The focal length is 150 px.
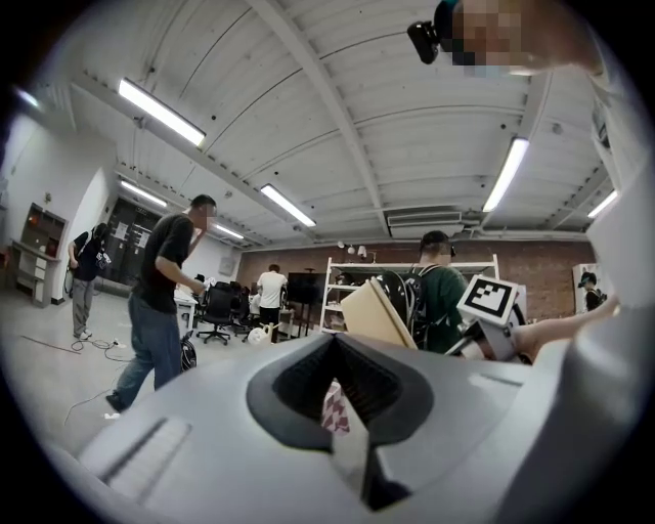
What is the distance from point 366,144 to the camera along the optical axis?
1535 millimetres

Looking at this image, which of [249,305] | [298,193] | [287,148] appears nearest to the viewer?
[287,148]

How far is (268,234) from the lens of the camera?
4.721 m

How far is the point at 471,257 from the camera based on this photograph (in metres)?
2.432

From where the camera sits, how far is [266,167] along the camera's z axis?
2042 mm

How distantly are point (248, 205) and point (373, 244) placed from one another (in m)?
2.975

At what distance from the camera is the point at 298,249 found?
4516 mm

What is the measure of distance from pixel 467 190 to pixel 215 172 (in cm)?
389.0

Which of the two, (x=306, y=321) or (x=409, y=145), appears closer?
(x=409, y=145)

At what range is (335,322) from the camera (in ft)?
8.951

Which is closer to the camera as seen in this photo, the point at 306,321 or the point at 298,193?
the point at 298,193

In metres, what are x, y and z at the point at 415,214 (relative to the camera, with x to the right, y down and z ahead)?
(1.474, -0.801, 2.402)

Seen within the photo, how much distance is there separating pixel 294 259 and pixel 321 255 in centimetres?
93.2

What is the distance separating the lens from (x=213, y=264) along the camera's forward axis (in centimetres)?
485.9

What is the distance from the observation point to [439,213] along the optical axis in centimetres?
221.2

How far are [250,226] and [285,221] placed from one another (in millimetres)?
1648

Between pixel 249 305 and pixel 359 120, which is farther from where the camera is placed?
pixel 249 305

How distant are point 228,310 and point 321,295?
6.489 ft

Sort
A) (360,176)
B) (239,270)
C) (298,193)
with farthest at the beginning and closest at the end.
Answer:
(239,270) > (298,193) > (360,176)

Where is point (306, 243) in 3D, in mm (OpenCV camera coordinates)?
(-658, -516, 4409)

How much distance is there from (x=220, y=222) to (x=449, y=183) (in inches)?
205.31

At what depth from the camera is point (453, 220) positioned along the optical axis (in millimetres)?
2152

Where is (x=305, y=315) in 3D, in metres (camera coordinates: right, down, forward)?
(-0.573, 1.325, 3.577)
